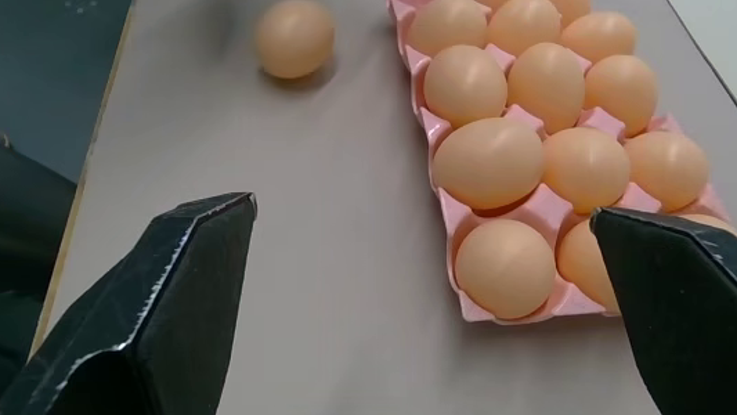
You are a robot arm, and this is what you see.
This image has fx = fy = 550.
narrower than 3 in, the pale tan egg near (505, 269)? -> Yes.
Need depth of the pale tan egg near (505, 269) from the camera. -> 20.3 cm.
